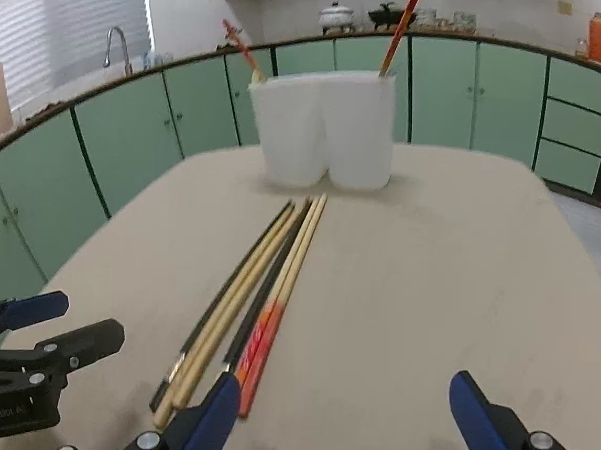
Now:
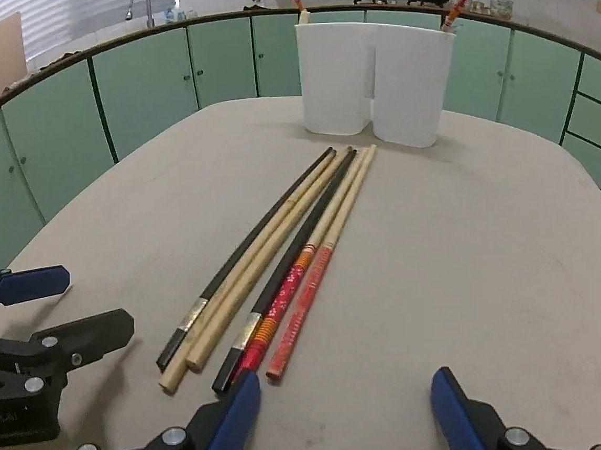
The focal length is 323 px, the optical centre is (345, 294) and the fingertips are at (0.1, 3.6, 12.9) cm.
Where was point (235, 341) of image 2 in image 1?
[209, 388]
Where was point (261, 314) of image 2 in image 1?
[230, 364]
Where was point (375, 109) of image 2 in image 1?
[330, 158]
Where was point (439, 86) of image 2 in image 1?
[386, 128]
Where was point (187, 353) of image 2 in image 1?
[172, 397]
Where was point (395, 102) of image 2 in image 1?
[347, 149]
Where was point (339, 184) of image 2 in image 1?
[294, 239]
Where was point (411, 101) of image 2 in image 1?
[360, 147]
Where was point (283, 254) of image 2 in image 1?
[246, 310]
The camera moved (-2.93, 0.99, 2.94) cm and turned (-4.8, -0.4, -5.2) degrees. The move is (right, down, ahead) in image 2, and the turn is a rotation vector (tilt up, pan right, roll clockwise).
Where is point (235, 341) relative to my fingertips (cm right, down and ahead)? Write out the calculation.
In image 1: (209, 388)
Lens distortion: too large to triangulate
Depth ≈ 13.6 cm
Right of the camera ≈ -4.9 cm
Down from the camera ≈ 2.1 cm
From the fingertips = (right, down, depth) − fingertips = (-4.9, 2.1, 13.6) − (0.1, 3.6, 12.9) = (-5.0, -1.5, 0.7) cm
Between the fingers? no
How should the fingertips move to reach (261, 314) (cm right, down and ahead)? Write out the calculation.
In image 1: (230, 364)
Lens distortion: too large to triangulate
Depth ≈ 14.5 cm
Right of the camera = (x − centre x) × depth ÷ focal length = (261 − 345) × 14.5 ÷ 323 = -3.8 cm
Down from the camera = (y − centre y) × depth ÷ focal length = (314 − 294) × 14.5 ÷ 323 = 0.9 cm
From the fingertips = (right, down, depth) − fingertips = (-3.8, 0.9, 14.5) − (0.1, 3.6, 12.9) = (-3.9, -2.7, 1.6) cm
Between the fingers? no
